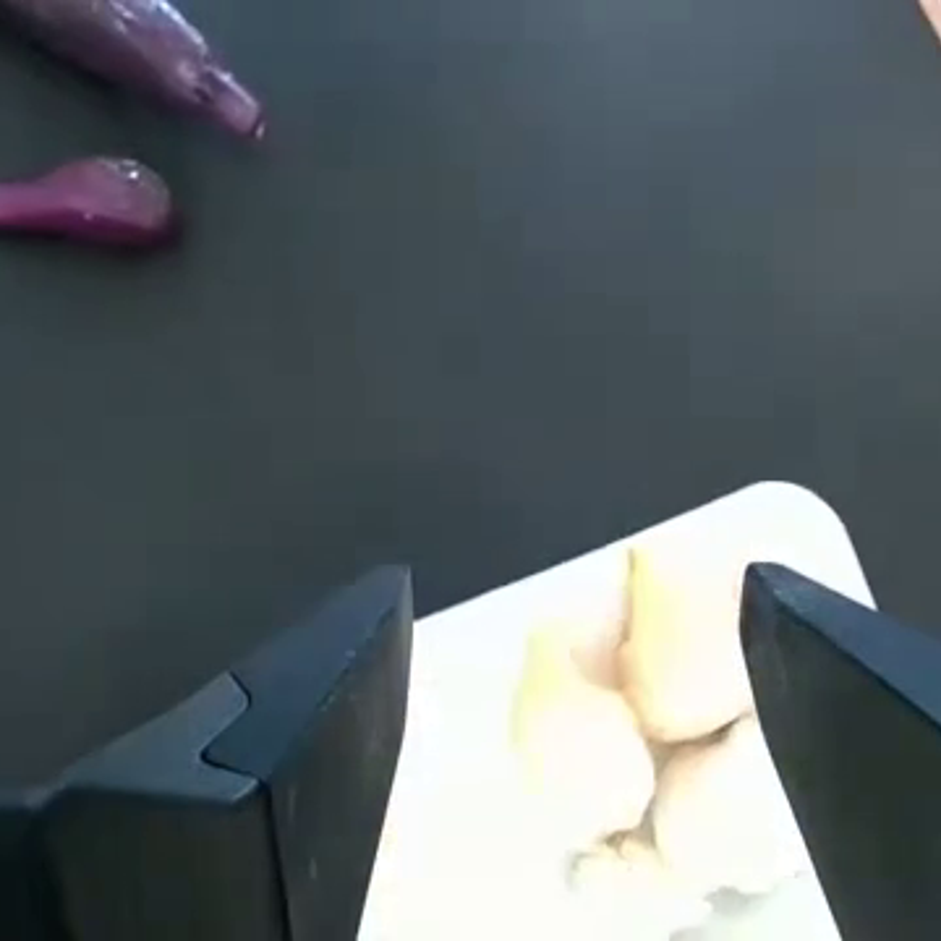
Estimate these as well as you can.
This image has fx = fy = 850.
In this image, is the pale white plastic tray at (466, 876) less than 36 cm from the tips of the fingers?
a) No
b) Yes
b
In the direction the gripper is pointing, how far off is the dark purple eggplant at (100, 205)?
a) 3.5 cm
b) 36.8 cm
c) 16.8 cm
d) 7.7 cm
c
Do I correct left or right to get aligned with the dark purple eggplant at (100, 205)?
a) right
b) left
b
